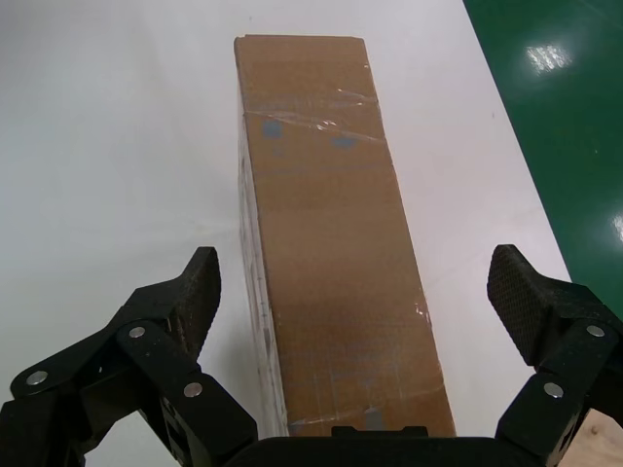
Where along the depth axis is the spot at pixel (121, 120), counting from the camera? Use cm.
39.4

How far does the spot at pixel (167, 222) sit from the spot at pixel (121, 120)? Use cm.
10.9

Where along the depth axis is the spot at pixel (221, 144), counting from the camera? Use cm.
39.8

